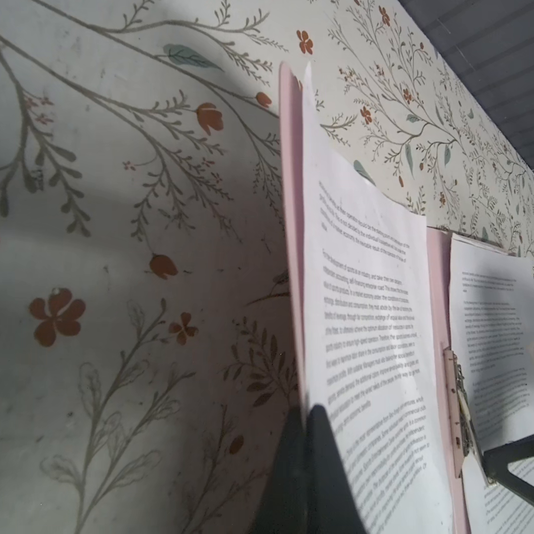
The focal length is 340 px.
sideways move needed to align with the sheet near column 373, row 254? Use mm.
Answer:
right 45 mm
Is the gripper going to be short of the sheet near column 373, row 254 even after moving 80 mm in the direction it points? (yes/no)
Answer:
yes
